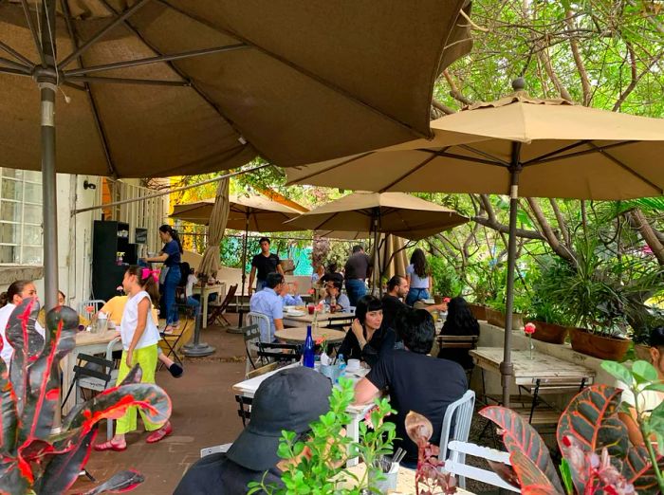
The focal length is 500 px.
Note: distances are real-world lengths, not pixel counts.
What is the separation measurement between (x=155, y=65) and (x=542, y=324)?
412cm

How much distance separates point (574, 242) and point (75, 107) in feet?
16.0

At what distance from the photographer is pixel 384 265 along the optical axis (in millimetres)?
10031

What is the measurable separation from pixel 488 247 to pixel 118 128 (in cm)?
1113

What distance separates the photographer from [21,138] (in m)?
3.21

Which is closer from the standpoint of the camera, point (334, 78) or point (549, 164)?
point (334, 78)

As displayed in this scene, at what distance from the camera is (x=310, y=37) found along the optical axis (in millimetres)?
1857

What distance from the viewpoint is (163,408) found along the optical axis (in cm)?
92

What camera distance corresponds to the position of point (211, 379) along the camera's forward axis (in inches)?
256

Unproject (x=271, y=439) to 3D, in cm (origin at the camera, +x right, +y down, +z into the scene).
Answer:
(-20, 63, 166)

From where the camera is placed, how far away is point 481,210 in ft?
33.6

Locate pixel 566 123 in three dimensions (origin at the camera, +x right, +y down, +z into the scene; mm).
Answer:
(1266, -668, 2713)

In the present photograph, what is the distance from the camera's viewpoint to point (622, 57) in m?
6.67

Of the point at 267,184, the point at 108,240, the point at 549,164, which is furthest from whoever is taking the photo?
the point at 267,184

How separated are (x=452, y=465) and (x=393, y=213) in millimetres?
6260

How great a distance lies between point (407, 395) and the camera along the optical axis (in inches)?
117

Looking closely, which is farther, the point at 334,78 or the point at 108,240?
the point at 108,240

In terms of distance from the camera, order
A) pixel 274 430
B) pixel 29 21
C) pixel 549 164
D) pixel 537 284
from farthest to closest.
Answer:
pixel 537 284 → pixel 549 164 → pixel 29 21 → pixel 274 430

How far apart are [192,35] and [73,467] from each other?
6.87 ft

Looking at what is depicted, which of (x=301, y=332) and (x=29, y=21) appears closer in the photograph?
(x=29, y=21)

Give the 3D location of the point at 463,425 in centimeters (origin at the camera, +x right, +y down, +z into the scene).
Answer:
(79, 107, 302)

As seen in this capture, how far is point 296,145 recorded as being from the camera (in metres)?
2.77

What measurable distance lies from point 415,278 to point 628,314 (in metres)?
3.97
